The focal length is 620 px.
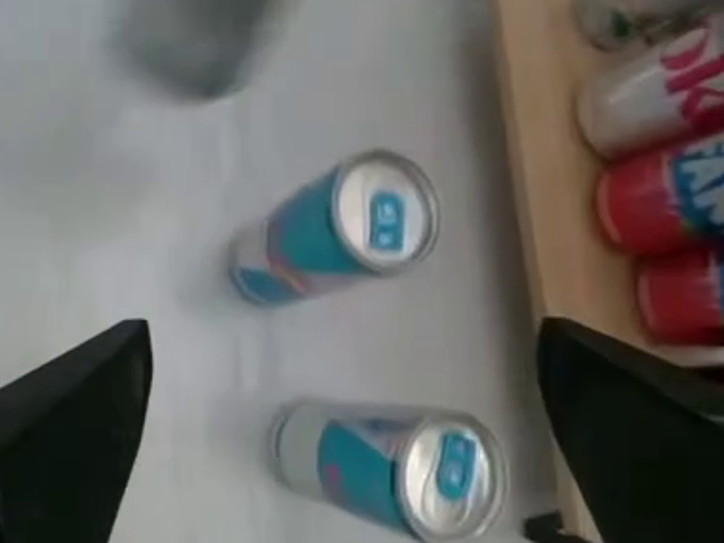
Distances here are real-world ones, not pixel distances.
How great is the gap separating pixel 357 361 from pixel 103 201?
18.1cm

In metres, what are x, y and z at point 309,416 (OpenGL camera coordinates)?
(-0.029, -0.078, -0.337)

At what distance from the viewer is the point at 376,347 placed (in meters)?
0.40

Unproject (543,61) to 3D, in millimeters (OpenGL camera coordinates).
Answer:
(130, 151, -457)

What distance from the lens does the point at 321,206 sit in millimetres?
256

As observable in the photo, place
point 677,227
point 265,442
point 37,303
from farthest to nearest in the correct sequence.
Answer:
1. point 677,227
2. point 265,442
3. point 37,303

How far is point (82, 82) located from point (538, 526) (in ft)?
1.33

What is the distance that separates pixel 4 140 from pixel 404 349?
0.27 metres

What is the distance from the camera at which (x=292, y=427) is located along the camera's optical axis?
1.134ft

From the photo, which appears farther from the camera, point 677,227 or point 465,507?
point 677,227

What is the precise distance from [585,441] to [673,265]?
0.37 metres

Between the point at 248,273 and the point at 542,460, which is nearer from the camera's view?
the point at 248,273

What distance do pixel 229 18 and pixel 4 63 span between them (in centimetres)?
19.3

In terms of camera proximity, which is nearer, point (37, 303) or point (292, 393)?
point (37, 303)

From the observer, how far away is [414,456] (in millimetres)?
252

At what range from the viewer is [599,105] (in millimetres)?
441

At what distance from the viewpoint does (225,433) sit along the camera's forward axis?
1.135ft

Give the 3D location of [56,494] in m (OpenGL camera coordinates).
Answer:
(-0.035, -0.026, -0.069)

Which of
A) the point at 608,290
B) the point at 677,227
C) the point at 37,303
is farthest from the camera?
the point at 608,290

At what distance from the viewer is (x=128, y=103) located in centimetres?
34.9

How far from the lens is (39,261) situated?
31.1cm

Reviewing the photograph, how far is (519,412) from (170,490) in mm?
246

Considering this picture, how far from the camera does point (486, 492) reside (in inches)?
10.30
